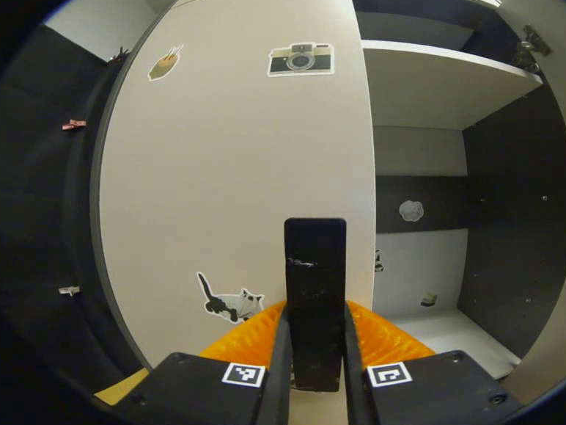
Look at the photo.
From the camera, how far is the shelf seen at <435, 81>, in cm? Roughly 20.3 cm from the viewpoint.
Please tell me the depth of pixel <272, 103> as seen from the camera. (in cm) About 14.7 cm.
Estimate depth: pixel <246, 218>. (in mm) The depth is 154 mm.
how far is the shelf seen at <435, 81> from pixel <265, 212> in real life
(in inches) roughly 10.8 in
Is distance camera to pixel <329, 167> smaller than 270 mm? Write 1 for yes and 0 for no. 1
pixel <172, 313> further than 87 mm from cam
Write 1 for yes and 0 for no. 1
